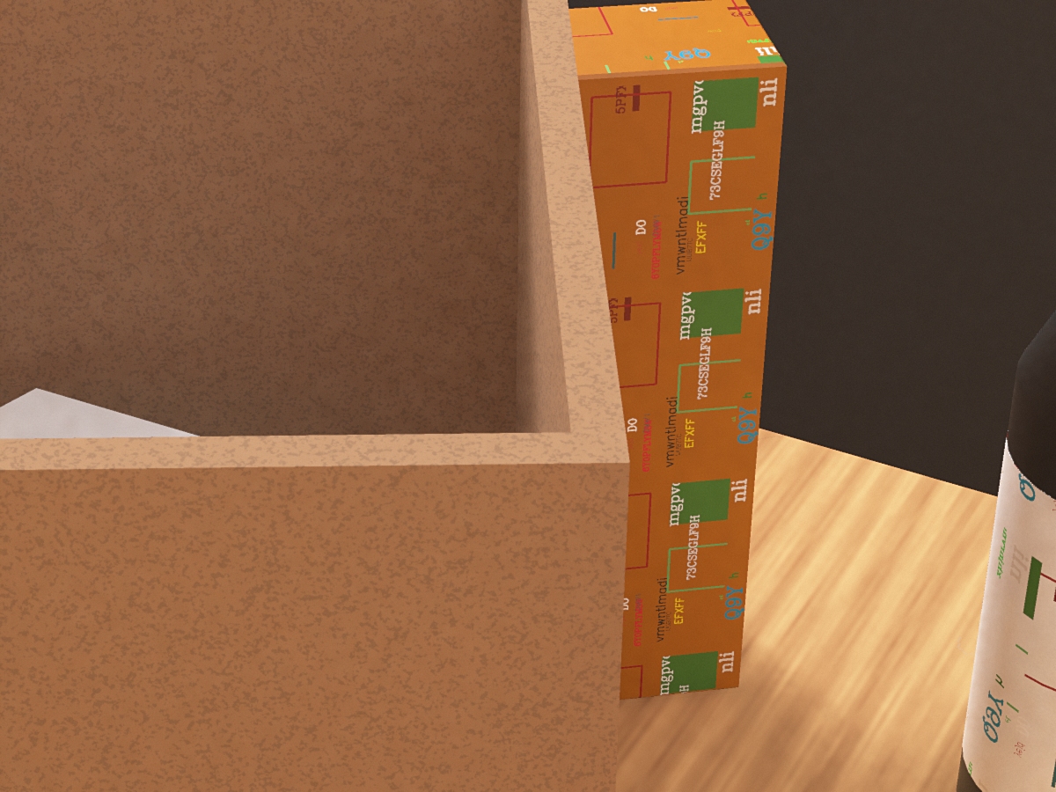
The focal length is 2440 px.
Query: what depth is the point at (385,454) at
Give it in millimeters. No need to be exact.
Result: About 351 mm.
Query: Give me the direct distance from the point at (184,22) to the point at (1023,789). Give it in millimeters. No need to be exact.
Result: About 266 mm.
Query: So how far away from us is the point at (1001,85) in this picture (millimeters)? No need to be exact.
Result: About 1013 mm.
Query: Say the depth of the point at (321,345). Give it in millimeters. No need to be exact.
Result: About 562 mm.
Query: What's the depth to the point at (184,22) (millimeters)? No need to be exact.
Result: About 517 mm.
Query: Please estimate how far the point at (1001,85) lies from the point at (284,104). Give it in millimeters. No need to be exact.
Result: About 549 mm.
Query: For the point at (678,678) and the point at (284,104), which is farther from the camera?
Result: The point at (678,678).
Query: Is the point at (1023,789) at less than 300 mm from the camera? True or false?
Result: False.
